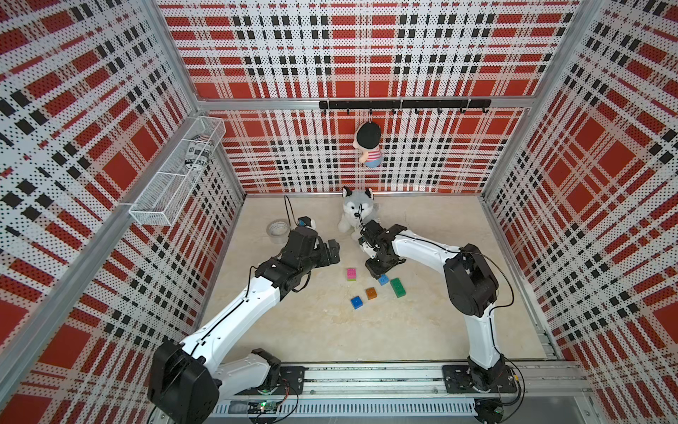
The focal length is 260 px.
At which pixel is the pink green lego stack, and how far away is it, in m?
(352, 274), 0.941 m
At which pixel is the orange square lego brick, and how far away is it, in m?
(370, 293), 0.912 m
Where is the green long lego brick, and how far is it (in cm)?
(397, 286), 93.0 cm
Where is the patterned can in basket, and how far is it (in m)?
(200, 149), 0.788 m
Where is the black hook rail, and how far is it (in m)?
(415, 105), 0.898 m
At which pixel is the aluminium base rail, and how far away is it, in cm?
(434, 381), 76.1 cm
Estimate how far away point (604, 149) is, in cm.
68.8
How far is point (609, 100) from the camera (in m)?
0.677
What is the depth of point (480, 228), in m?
1.117
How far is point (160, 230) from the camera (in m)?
0.758
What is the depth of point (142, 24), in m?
0.705
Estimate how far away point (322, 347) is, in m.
0.819
